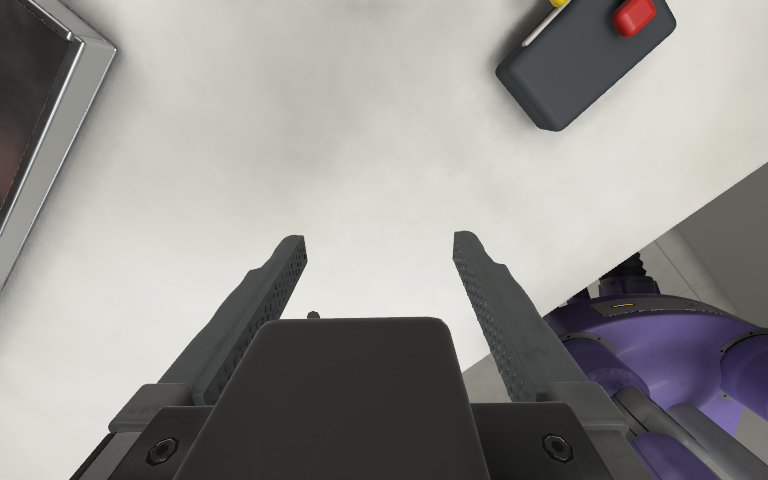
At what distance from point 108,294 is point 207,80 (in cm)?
36.1

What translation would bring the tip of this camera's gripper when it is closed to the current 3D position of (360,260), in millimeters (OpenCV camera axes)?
(-31, 25, 265)

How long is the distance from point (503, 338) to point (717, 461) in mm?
724

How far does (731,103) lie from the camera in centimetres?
34.5

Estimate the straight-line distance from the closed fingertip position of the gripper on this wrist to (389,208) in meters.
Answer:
0.236

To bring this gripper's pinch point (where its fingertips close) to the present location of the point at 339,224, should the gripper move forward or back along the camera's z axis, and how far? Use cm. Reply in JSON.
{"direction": "forward", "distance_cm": 24.2}

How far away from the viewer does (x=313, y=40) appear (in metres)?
0.323

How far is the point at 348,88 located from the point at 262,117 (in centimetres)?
10.6

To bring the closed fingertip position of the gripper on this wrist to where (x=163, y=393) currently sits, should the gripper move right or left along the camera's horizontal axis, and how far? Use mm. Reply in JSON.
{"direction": "left", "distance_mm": 49}

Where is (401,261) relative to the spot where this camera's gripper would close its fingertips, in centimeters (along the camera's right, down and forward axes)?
(2.8, 2.7, 26.5)

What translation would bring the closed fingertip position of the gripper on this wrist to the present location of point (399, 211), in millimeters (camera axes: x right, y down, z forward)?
(23, -41, 233)

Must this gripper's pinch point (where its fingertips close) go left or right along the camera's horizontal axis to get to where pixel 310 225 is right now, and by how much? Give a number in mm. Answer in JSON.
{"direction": "left", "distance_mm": 97}

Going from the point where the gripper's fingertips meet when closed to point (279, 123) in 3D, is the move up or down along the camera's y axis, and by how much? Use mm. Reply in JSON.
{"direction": "up", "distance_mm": 140}

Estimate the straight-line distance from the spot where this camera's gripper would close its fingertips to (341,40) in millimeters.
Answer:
268

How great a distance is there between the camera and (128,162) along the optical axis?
37.8cm

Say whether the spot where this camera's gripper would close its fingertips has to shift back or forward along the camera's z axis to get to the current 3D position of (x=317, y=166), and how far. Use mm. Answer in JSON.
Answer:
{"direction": "forward", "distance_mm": 210}

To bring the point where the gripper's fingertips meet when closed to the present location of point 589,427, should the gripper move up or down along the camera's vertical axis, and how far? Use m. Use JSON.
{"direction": "down", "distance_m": 0.036}

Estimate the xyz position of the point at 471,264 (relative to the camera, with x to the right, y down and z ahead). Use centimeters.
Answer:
(3.7, 1.0, 13.1)

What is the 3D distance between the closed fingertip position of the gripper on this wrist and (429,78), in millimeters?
254

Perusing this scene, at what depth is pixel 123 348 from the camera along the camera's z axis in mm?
506
